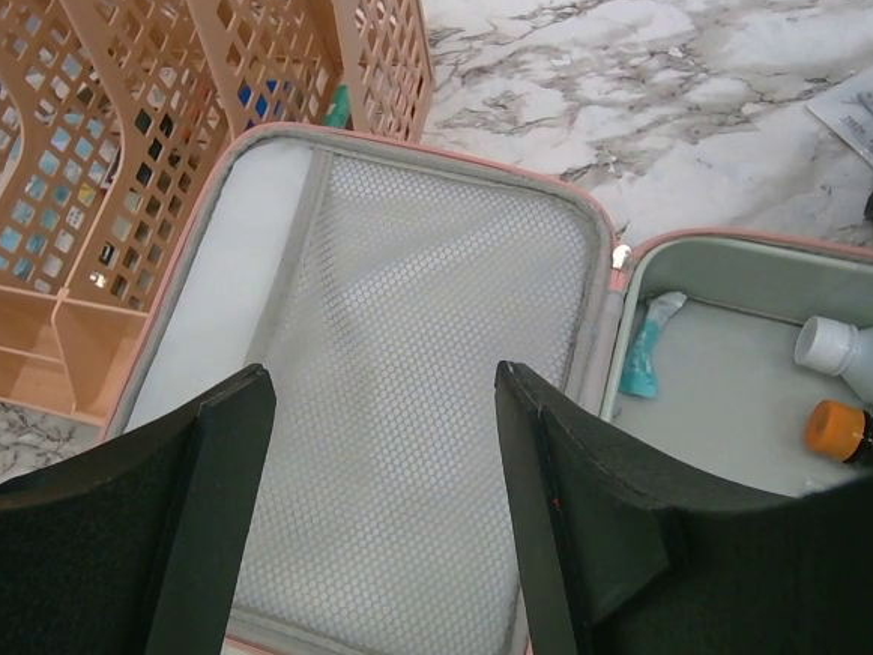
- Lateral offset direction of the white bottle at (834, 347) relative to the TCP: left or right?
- right
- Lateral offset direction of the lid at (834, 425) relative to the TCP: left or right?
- right
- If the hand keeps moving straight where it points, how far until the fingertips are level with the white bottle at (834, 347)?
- about 9.6 centimetres
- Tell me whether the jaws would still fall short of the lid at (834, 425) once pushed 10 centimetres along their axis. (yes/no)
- no
